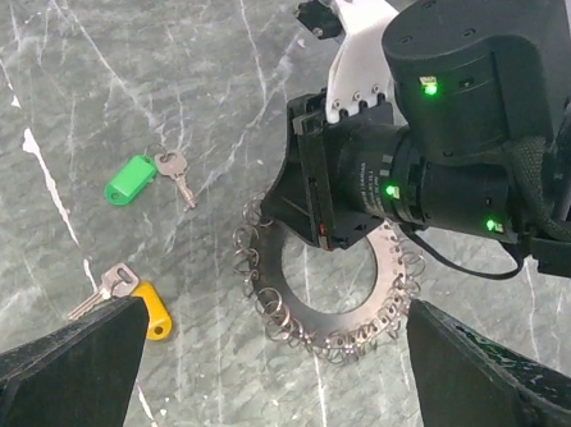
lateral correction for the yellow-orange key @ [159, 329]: left
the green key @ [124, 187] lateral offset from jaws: left by 135 millimeters
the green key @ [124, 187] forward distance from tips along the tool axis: 201 millimeters
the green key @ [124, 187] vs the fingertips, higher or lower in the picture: higher
